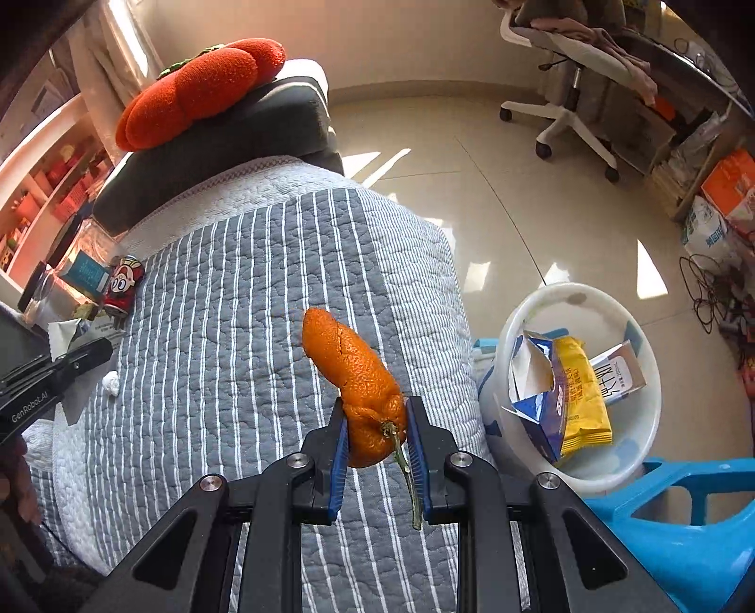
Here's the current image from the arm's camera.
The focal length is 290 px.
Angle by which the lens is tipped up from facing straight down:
30°
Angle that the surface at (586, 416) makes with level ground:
45°
